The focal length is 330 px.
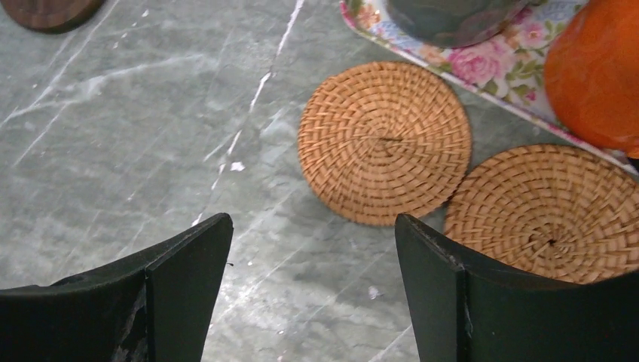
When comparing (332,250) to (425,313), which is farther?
(332,250)

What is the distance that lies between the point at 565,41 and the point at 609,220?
9.6cm

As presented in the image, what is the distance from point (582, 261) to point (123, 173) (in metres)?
0.278

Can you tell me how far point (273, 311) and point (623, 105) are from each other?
199mm

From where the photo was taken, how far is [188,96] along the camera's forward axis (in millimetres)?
215

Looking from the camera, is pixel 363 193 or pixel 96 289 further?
pixel 363 193

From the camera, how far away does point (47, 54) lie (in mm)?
232

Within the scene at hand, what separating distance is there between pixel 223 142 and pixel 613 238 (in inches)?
8.89

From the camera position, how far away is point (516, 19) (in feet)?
0.616

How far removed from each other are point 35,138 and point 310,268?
21.4cm

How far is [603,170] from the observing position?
173 millimetres

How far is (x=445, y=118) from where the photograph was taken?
7.42 inches

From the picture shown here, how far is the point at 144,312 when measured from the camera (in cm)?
7.8

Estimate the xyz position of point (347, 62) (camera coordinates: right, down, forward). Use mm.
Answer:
(13, -72, 203)

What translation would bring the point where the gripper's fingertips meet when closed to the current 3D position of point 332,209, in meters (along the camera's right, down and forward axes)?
(0.010, -0.001, 0.043)

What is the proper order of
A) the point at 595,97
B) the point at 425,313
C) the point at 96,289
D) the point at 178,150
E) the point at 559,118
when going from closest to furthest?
1. the point at 96,289
2. the point at 425,313
3. the point at 595,97
4. the point at 559,118
5. the point at 178,150

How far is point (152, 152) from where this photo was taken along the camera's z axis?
8.46 inches

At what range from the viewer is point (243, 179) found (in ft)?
0.673

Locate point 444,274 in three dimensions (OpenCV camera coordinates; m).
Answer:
(0.032, 0.025, 0.088)

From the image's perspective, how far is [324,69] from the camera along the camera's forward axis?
0.671 feet

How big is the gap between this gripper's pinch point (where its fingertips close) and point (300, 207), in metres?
0.051

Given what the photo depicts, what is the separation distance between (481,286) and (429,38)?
0.510ft

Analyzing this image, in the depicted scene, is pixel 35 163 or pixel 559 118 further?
pixel 35 163

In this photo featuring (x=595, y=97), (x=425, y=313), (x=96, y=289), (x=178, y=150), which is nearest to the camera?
(x=96, y=289)

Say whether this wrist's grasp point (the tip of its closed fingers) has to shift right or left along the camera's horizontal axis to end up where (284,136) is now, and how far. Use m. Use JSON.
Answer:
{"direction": "left", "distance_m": 0.020}

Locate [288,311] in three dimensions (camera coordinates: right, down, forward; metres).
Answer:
(-0.022, 0.079, 0.194)

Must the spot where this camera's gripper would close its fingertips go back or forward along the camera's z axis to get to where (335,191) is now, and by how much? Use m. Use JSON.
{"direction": "forward", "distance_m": 0.043}
